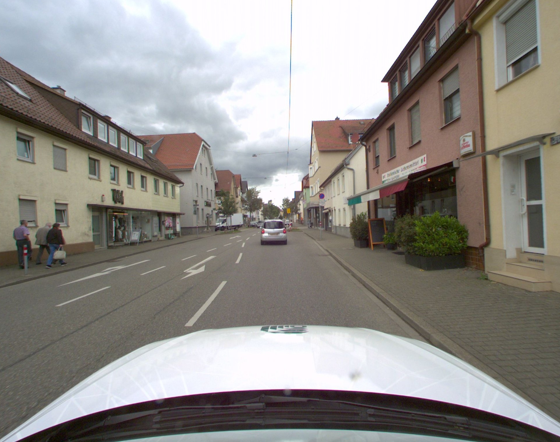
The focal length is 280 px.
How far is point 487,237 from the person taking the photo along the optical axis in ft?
20.4

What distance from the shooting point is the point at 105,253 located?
48.9ft

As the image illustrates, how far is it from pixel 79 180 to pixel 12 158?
3829 mm

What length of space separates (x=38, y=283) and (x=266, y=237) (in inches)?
418

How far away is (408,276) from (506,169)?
118 inches

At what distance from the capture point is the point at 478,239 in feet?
22.1

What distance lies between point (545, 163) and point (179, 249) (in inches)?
636

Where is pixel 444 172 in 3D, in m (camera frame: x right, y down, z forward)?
(4.72, -1.38, 8.06)

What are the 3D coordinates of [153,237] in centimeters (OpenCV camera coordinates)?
(-1059, 140, 2360)

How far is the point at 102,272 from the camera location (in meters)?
9.41

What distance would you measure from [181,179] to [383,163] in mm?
27247

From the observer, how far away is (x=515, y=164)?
5.82 meters

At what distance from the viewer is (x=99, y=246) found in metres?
16.7

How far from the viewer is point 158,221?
24.4 metres

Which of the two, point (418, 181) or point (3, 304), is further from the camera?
point (418, 181)

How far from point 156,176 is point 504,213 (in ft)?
80.6

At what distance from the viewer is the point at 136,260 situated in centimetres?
1222

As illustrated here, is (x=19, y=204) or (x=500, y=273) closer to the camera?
(x=500, y=273)

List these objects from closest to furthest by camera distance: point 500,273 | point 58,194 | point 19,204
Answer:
point 500,273 → point 19,204 → point 58,194

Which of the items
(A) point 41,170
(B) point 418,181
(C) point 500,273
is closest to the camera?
(C) point 500,273

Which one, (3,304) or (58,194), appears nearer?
(3,304)

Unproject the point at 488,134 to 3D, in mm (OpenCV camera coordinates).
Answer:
(4568, -1871, 6161)

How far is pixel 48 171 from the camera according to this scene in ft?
42.4
